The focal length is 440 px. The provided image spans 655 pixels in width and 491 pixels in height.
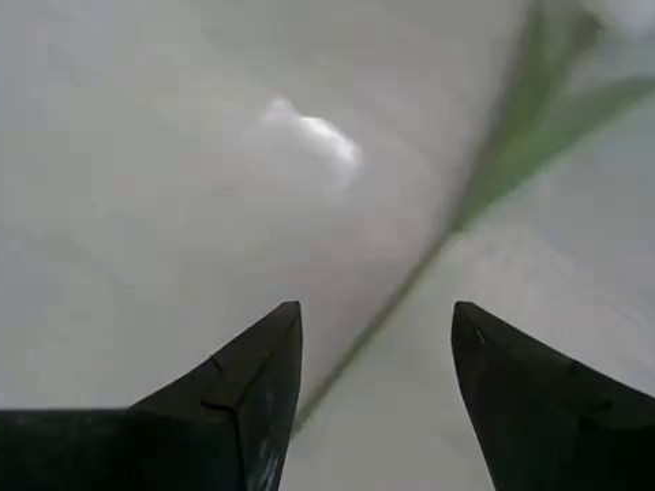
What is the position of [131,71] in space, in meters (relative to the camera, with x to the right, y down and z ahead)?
(-0.083, -0.073, 0.186)

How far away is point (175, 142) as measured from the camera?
0.19 meters

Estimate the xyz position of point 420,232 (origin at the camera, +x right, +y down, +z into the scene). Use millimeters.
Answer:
(40, -6, 187)

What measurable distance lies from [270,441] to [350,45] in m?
0.16

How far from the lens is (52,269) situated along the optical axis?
187 millimetres

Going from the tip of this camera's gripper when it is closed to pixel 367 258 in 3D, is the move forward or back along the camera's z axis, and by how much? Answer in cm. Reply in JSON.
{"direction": "forward", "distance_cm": 7.9}

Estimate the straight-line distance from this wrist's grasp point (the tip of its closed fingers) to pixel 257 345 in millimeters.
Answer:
40

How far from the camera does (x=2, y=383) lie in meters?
0.19

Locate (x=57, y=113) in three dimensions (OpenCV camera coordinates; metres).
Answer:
(-0.114, -0.055, 0.186)

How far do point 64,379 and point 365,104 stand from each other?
173 mm

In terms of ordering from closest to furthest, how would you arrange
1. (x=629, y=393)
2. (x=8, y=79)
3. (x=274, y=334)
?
1. (x=629, y=393)
2. (x=274, y=334)
3. (x=8, y=79)

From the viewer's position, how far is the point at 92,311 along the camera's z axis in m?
0.19

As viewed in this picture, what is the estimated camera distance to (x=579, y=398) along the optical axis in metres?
0.06

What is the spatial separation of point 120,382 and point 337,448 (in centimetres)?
9.7

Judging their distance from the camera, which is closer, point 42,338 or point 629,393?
point 629,393

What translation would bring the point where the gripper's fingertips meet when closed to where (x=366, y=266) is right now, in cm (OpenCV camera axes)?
(0.4, -1.0, 7.9)

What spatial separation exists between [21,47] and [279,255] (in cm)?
14.0

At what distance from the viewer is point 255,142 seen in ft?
0.61

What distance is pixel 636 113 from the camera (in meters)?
0.19

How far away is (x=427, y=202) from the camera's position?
18.7cm

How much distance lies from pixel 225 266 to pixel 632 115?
188 mm

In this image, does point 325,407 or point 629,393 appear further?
point 325,407

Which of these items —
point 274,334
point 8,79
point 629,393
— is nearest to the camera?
point 629,393

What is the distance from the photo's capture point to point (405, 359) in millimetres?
187

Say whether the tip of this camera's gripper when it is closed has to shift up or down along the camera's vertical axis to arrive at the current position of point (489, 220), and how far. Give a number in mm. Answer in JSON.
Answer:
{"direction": "up", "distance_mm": 30}

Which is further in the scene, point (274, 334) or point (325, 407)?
point (325, 407)

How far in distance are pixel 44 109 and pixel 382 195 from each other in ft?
0.48
